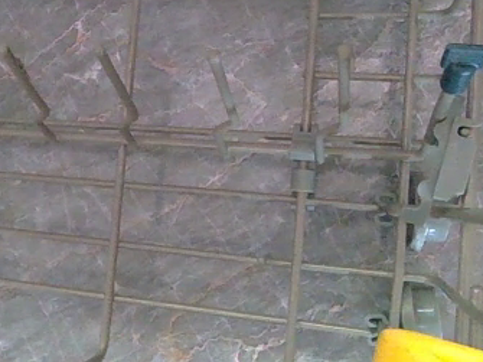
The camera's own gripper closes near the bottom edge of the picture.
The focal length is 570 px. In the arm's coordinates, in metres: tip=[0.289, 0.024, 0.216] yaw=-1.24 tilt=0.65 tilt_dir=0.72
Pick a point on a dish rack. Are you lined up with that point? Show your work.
Dish rack: pixel (39, 46)
Going straight down, the gripper lands at: (288, 273)
Gap right in the image ≈ -0.147 m
Gap up in the image ≈ 0.128 m
Image right, in the arm's axes = (cos(yaw), sin(yaw)) = (cos(-1.24), sin(-1.24)) = (0.325, -0.946)
Image up, in the arm's axes = (-sin(yaw), cos(yaw)) = (0.946, 0.325)
Move = gap right * image right + gap up * image up = -0.147 * (0.325, -0.946) + 0.128 * (0.946, 0.325) = (0.073, 0.181) m
Goal = tip + move = (0.289, 0.024) + (0.073, 0.181) = (0.362, 0.205) m
Distance to move = sqrt(0.073^2 + 0.181^2) = 0.195 m
Lined up (within 0.02 m)? 0.195 >= 0.02, so no
